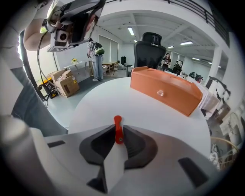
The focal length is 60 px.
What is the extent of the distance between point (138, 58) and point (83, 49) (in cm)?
259.6

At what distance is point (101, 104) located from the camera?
0.540 ft

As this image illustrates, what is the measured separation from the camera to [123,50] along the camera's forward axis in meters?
4.769

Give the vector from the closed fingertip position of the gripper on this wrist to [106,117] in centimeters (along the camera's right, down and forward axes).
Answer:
(-2.5, -0.7, 2.5)

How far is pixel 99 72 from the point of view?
2073 millimetres

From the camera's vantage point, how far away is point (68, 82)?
1241 mm

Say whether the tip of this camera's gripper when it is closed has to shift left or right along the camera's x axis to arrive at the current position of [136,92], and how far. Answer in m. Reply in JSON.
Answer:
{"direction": "right", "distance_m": 0.067}

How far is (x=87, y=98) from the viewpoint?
0.623ft

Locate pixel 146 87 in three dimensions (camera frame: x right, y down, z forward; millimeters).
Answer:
(88, -36, 182)

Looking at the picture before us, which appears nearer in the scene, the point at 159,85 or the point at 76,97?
the point at 159,85

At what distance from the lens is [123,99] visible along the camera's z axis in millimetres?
180

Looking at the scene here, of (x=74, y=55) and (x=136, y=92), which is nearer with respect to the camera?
(x=136, y=92)

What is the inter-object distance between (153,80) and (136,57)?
0.748 m

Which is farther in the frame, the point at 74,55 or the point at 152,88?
the point at 74,55

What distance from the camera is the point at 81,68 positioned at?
76.94 inches

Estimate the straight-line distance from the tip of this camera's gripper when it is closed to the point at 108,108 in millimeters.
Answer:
59

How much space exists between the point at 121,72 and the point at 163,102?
447.6cm

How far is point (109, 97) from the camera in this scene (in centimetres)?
19.3

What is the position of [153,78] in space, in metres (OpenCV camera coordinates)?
(0.100, -0.057, 0.151)

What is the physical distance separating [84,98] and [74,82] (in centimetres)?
178.1

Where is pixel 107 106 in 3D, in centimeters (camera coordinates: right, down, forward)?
(-3.6, 2.4, 15.9)

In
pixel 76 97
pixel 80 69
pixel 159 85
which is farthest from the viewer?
pixel 80 69

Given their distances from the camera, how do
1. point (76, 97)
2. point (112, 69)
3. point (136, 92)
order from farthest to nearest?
point (112, 69) → point (76, 97) → point (136, 92)

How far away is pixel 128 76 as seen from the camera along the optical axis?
3.833 feet

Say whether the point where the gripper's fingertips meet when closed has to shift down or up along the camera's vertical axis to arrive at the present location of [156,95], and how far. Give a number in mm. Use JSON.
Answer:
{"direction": "up", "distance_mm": 61}

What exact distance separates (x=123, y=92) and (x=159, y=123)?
0.487 feet

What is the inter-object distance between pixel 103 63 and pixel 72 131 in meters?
3.673
